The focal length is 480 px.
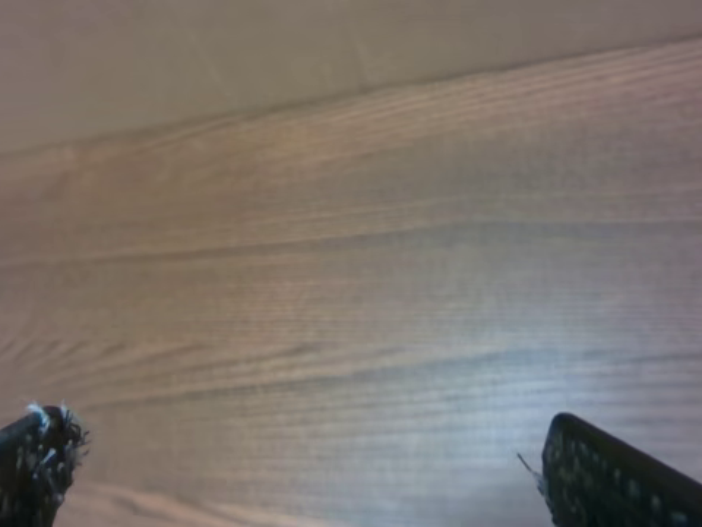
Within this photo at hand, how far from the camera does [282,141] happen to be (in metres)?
0.47

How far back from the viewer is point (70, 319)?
17.81 inches

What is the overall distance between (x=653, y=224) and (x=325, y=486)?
0.29 meters

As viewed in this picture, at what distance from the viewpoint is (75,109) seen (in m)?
0.51

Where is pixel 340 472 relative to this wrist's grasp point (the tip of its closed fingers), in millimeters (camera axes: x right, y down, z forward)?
(-1, 109, 233)

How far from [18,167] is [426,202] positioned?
535 millimetres

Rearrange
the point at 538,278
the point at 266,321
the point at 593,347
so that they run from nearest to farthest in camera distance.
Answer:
the point at 593,347
the point at 538,278
the point at 266,321

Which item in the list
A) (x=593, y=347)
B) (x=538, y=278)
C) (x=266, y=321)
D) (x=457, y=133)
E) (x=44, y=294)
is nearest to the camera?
(x=593, y=347)

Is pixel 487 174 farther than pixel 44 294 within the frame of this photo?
No

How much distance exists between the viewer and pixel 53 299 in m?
0.47

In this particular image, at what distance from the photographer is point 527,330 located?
33.5 cm

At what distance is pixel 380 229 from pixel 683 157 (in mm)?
223

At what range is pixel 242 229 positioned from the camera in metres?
0.44

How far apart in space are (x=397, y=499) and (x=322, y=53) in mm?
368

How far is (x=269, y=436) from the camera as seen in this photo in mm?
351

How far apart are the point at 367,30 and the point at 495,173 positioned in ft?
0.53

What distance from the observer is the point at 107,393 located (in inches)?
15.96

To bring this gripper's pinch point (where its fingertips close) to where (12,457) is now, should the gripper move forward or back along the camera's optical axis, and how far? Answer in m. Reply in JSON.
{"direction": "back", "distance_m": 0.024}

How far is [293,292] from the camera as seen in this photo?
397mm

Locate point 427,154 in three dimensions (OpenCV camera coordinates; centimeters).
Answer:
(6.6, -9.4, 41.7)

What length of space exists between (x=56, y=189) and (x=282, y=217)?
1.035ft

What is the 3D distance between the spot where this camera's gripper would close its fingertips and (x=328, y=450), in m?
0.26

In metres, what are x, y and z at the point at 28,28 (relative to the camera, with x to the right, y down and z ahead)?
(-0.300, -0.219, 0.416)

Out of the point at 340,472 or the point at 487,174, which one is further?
the point at 487,174

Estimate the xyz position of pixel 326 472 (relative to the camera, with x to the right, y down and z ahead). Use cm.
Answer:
(-1.7, 14.5, 33.0)

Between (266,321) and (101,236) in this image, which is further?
(101,236)

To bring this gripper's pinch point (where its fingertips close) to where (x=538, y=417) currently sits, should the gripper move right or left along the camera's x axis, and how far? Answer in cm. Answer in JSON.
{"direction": "right", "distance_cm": 12.6}
